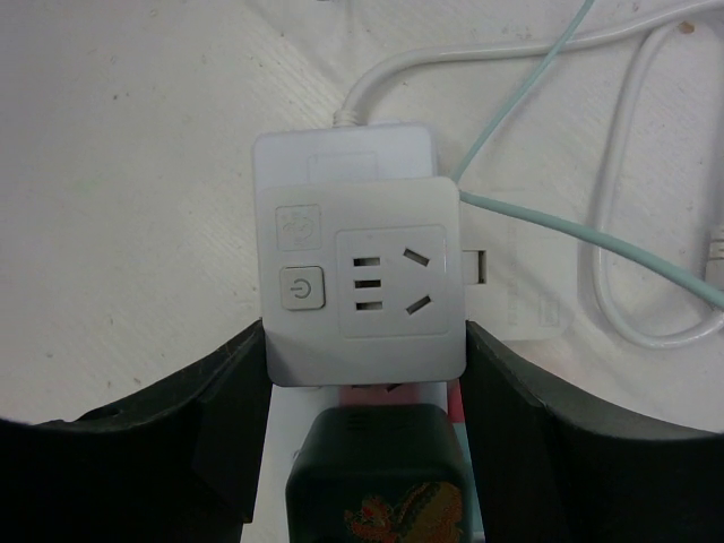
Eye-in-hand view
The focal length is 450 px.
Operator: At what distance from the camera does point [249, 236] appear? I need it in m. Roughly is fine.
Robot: Somewhere near 0.22 m.
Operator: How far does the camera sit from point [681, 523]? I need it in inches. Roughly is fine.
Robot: Looks like 2 in.
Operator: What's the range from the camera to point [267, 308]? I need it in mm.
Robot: That's 130 mm.
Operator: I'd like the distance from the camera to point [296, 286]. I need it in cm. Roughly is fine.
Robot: Close to 13 cm.
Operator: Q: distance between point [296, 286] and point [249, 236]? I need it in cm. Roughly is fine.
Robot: 10 cm or so.
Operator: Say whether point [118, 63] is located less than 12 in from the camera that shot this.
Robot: Yep.
